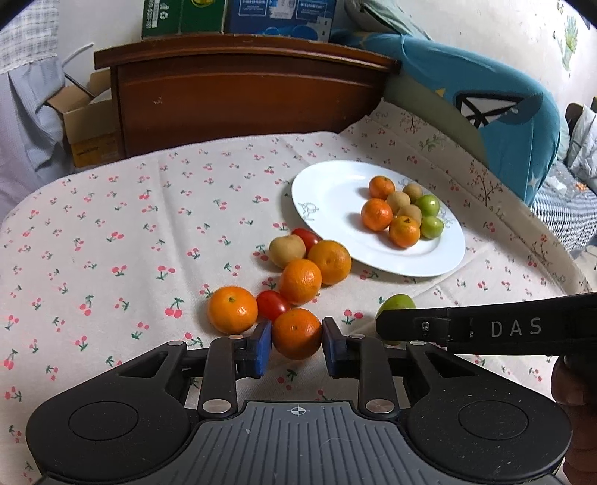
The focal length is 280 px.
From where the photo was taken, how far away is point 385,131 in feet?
1.36

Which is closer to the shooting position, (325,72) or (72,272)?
(72,272)

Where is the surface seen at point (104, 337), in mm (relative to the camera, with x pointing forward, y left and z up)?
(153, 135, -55)

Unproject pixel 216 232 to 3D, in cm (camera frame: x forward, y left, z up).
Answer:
(24.4, 7.5, 2.3)

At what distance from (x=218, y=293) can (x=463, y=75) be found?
41.8 cm

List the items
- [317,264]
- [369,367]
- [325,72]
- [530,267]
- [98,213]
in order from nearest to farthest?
[369,367], [317,264], [98,213], [530,267], [325,72]

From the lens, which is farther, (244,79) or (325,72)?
(325,72)

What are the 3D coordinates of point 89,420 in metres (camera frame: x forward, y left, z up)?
(0.043, 0.050, -0.039)

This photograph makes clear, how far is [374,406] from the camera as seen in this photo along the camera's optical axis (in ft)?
0.20

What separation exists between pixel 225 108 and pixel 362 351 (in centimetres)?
40.6

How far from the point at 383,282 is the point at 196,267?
0.506ft

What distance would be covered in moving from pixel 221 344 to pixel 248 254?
0.453 ft

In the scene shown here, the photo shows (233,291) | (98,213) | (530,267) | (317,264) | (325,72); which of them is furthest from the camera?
(325,72)

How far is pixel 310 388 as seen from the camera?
15.7 cm

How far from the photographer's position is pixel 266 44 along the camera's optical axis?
0.30m

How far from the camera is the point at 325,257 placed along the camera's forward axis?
20.7 cm

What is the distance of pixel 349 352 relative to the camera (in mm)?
106

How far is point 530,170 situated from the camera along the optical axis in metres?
0.24

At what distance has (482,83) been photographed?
25.9cm

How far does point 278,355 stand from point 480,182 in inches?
13.15

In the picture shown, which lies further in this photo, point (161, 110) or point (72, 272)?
point (161, 110)

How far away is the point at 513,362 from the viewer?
17.7 cm

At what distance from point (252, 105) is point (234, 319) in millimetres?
355
